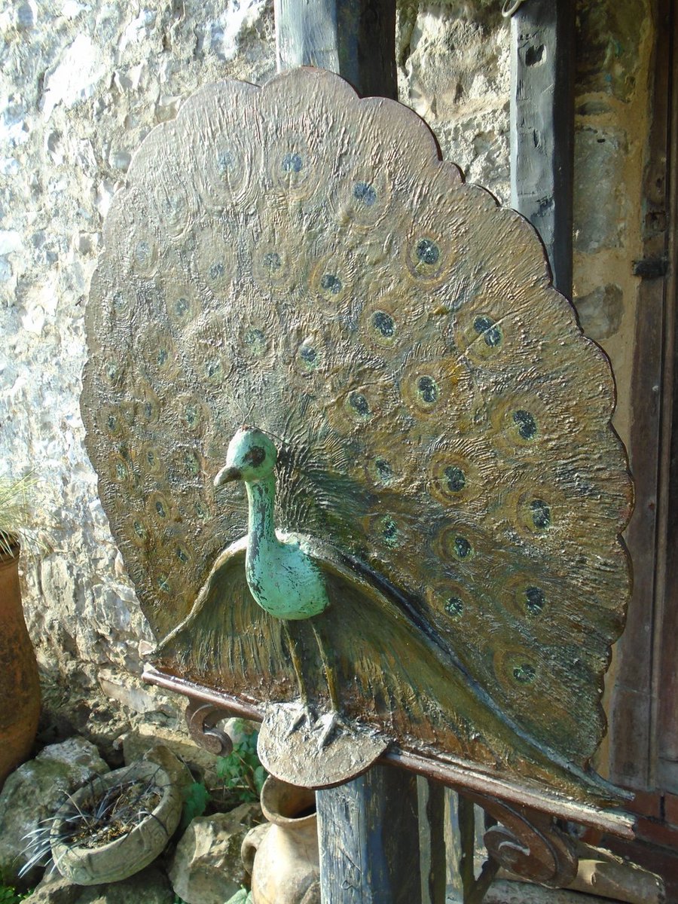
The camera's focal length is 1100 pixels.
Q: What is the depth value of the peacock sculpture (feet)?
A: 5.5 feet
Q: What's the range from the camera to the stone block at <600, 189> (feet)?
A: 7.3 feet
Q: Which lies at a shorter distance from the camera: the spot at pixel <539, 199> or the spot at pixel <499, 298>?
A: the spot at pixel <499, 298>
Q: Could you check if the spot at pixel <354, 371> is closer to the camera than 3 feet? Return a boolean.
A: false
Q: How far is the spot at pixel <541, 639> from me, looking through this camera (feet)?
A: 5.3 feet
